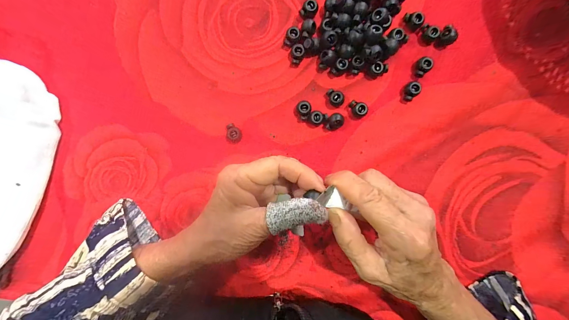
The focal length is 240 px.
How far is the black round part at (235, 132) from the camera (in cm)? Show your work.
Edge pixels: (232, 123), (232, 143)
Real size ≈ 2.1 cm
Size in pixels = 143 - 123 = 20 px
Distance = focal length · real size / size in pixels = 240 · 2.1 / 20 = 25.2 cm
